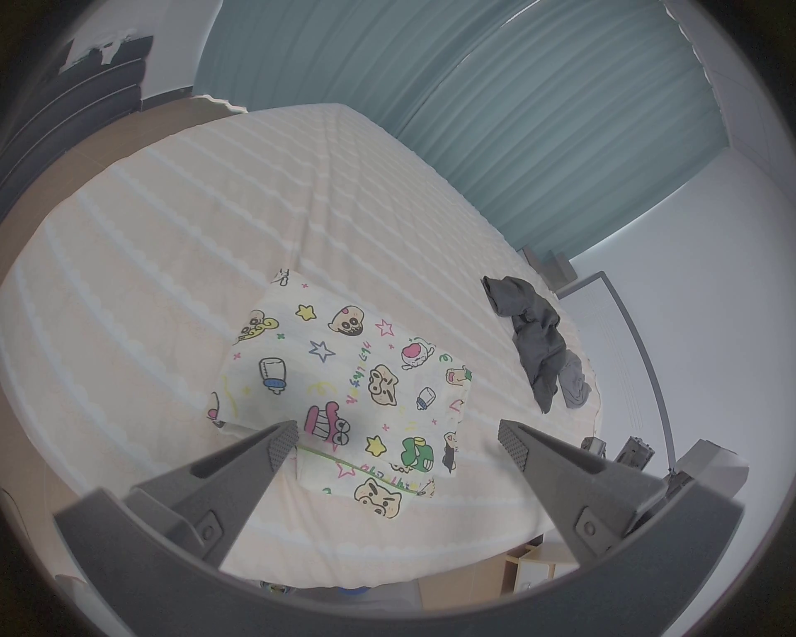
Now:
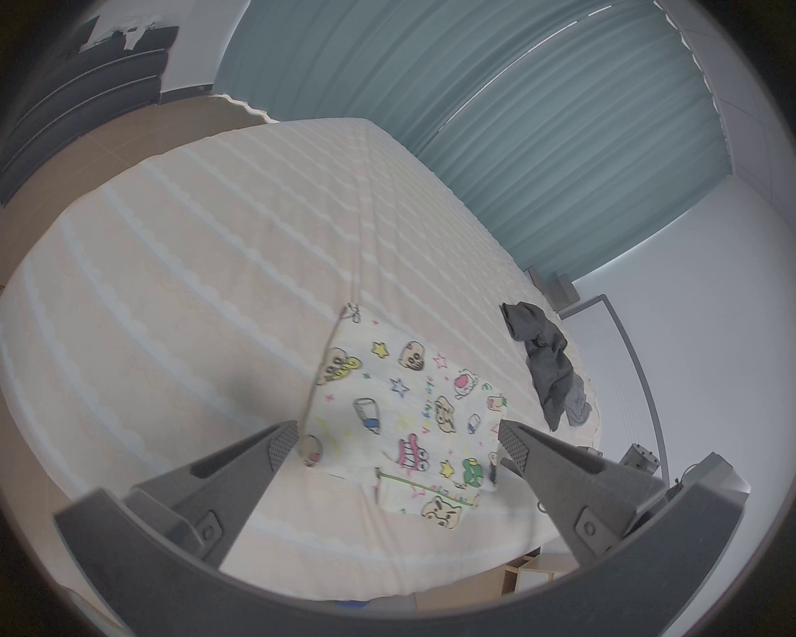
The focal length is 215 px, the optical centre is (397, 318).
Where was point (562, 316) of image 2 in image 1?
[560, 295]
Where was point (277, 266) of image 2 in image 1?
[215, 239]
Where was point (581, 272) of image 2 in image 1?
[578, 250]
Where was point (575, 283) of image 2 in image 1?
[572, 261]
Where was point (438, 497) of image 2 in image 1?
[371, 480]
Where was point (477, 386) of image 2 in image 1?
[433, 356]
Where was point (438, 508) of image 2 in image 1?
[373, 492]
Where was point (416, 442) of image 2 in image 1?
[337, 411]
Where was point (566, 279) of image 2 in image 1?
[563, 258]
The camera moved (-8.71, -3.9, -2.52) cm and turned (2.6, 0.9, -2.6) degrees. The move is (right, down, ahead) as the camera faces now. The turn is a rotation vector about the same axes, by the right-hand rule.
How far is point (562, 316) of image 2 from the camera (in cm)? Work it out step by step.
Match in image 1: (560, 295)
Lens distortion: too large to triangulate
Estimated depth ≈ 159.9 cm
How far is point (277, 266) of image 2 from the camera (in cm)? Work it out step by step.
Match in image 1: (215, 239)
Lens distortion: too large to triangulate
Estimated depth ≈ 24.8 cm
